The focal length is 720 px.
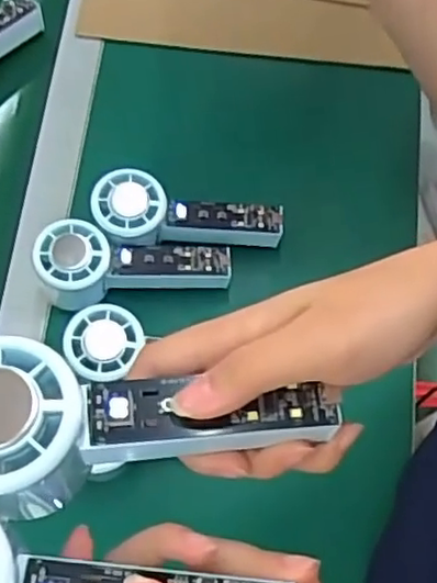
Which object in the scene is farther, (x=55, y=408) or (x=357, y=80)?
(x=357, y=80)

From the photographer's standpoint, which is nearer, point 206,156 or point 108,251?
point 108,251

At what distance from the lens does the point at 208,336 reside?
0.933ft

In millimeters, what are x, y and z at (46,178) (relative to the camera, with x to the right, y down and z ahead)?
(-232, -152, 972)

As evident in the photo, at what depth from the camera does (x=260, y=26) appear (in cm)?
72.5

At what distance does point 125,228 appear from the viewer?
55.3 centimetres

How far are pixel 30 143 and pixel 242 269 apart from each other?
0.223 m

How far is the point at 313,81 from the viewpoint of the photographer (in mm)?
692

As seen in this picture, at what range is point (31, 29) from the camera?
0.665m

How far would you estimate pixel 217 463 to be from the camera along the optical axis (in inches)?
11.23

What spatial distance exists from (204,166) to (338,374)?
557mm

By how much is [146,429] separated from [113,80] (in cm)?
52.3

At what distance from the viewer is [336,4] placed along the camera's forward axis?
69.4 centimetres

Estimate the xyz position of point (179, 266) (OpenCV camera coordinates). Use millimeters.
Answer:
(-31, -19, 564)

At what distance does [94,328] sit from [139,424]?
0.843 feet

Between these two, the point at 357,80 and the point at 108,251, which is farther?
the point at 357,80

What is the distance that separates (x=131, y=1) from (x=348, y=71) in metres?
0.232

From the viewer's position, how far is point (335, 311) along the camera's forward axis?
0.263 m

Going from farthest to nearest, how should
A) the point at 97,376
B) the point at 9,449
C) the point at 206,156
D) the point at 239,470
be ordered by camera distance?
the point at 206,156
the point at 97,376
the point at 239,470
the point at 9,449

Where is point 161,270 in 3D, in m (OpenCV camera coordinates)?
(-0.044, -0.016, 0.562)

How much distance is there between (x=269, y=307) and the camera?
27.9 cm

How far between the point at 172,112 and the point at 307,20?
15.8cm

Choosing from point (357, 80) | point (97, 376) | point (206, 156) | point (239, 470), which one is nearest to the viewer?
point (239, 470)
